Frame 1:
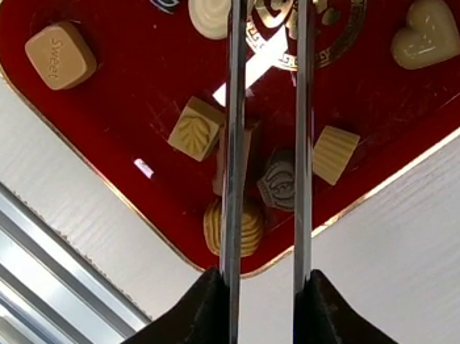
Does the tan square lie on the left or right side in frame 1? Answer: left
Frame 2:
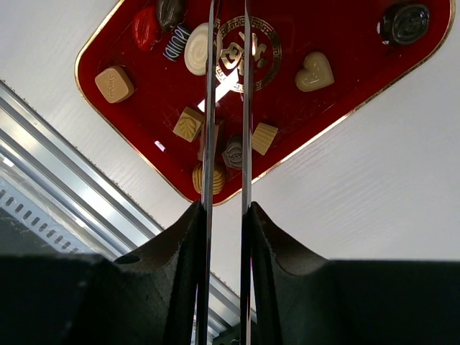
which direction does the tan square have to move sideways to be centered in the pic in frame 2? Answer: right
